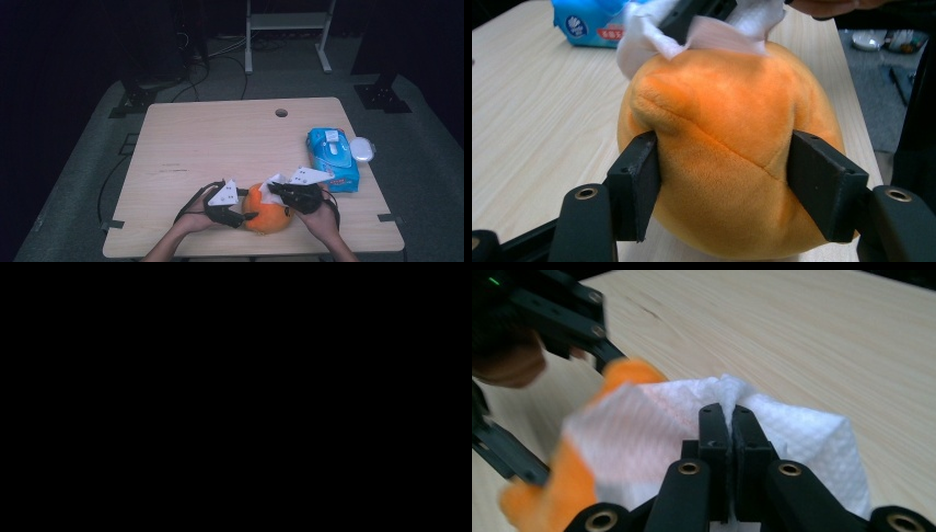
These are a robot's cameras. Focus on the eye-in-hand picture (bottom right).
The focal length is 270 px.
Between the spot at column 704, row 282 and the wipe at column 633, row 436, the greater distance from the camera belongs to the spot at column 704, row 282.
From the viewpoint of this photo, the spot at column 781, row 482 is 6.3 cm away.
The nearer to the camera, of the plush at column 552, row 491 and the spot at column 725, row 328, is the plush at column 552, row 491.
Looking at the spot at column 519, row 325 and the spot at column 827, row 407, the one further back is the spot at column 827, row 407.
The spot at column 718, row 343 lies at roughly 32.3 cm from the camera.
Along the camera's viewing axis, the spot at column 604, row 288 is 44.0 cm out.
